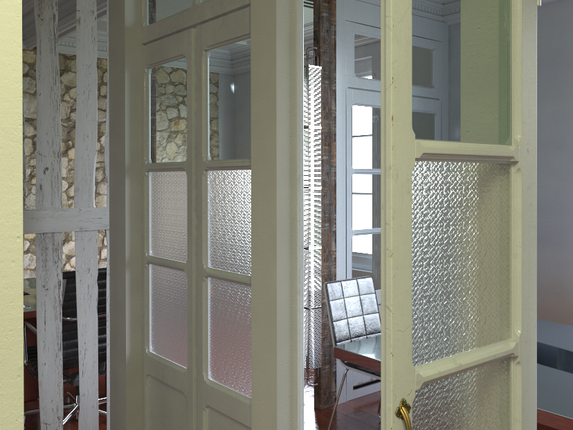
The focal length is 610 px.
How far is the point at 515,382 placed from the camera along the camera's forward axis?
1.41 metres

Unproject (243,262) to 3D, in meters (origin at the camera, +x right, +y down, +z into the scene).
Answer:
(-0.16, 0.18, 2.30)

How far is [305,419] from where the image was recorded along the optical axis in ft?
13.2

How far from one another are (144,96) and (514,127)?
1896 mm

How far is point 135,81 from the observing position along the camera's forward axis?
2.83 m

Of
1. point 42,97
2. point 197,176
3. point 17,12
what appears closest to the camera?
point 17,12

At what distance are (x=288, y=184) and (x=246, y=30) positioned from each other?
2.05ft

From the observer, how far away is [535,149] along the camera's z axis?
1.42m

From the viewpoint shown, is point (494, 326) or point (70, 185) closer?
point (494, 326)

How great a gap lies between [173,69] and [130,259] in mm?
903

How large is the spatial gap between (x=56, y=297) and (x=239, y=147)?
1417 mm

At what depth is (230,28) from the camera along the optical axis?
7.48 ft

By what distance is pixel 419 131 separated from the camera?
3.84 feet

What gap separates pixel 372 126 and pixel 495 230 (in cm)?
315

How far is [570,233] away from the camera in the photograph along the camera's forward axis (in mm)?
4298

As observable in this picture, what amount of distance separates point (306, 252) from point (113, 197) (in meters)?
1.52

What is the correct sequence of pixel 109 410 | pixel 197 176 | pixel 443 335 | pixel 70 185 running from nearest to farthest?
pixel 443 335
pixel 197 176
pixel 109 410
pixel 70 185

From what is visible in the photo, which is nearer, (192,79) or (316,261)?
(192,79)

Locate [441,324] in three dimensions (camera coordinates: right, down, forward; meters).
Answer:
(0.30, 0.22, 1.24)

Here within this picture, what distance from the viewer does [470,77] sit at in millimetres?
1272

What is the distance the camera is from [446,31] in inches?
47.8

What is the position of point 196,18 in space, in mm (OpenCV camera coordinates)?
(-367, -804, 2459)

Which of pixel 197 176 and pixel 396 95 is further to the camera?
pixel 197 176
